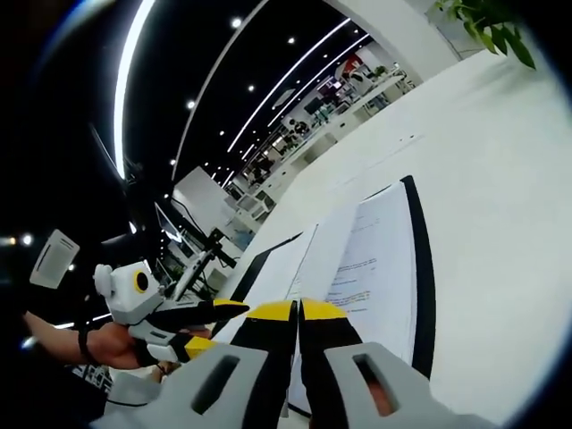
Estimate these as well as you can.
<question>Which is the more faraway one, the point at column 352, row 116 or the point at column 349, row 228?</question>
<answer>the point at column 352, row 116</answer>
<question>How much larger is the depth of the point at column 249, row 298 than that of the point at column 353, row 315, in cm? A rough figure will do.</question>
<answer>22 cm</answer>
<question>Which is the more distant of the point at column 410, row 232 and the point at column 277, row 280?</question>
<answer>the point at column 277, row 280</answer>
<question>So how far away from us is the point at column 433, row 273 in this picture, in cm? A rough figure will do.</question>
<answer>13 cm</answer>
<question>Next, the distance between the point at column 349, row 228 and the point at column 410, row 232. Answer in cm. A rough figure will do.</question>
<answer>11 cm</answer>
